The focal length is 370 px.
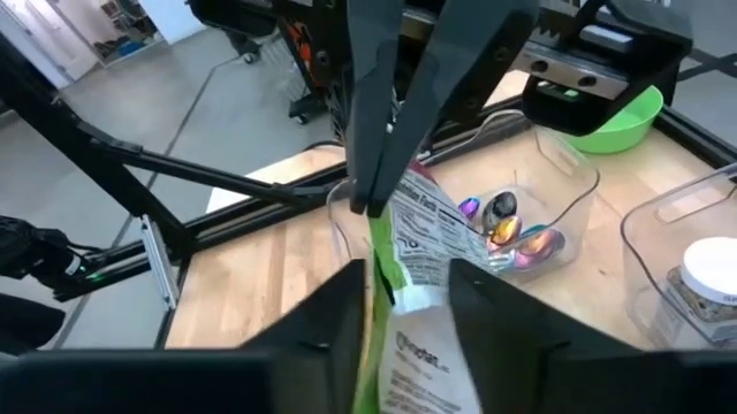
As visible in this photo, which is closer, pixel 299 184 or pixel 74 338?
pixel 299 184

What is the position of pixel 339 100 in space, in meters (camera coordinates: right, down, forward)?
(-0.013, -0.044, 0.149)

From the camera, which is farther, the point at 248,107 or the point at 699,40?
the point at 248,107

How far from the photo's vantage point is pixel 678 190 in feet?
0.976

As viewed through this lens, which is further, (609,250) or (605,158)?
(605,158)

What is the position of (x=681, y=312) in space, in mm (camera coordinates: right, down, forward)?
(219, 72, 260)

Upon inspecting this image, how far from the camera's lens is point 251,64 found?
13.377 feet

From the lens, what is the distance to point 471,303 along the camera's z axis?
8.8 cm

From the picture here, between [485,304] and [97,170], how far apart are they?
1.957ft

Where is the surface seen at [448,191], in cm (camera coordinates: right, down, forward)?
(11.2, -2.7, 53.6)

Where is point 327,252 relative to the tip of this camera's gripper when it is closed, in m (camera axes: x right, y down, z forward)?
(-0.072, 0.042, 0.427)

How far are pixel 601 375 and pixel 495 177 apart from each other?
19.67 inches

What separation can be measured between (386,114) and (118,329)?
2253 mm

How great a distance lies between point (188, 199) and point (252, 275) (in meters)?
2.164

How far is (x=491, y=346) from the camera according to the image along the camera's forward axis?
0.078m

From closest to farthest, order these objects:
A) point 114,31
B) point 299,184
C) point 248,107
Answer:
point 299,184 → point 248,107 → point 114,31

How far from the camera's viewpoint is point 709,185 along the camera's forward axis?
30.4cm

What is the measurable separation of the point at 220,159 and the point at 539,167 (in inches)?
102.60

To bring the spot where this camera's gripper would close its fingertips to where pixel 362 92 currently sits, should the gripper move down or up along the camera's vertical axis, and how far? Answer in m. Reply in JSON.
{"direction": "up", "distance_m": 0.053}

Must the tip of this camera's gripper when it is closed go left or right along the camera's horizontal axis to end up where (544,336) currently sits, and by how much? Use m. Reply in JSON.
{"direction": "right", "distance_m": 0.018}

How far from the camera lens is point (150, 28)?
189.95 inches

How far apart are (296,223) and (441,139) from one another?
271 mm

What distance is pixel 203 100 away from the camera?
12.501ft

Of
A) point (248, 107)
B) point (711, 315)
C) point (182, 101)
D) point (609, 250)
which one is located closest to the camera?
point (711, 315)

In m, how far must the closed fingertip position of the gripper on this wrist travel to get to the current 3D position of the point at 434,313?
0.014

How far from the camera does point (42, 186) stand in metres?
3.593

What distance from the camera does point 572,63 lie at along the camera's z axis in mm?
141
